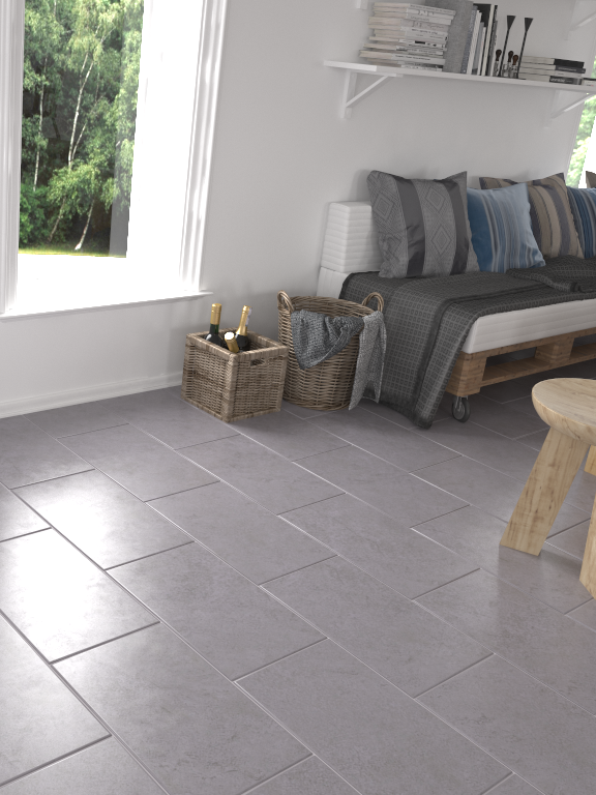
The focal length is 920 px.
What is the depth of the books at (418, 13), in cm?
363.4
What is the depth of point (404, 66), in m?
3.704
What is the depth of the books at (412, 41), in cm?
366.9
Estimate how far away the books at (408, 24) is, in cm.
366.1
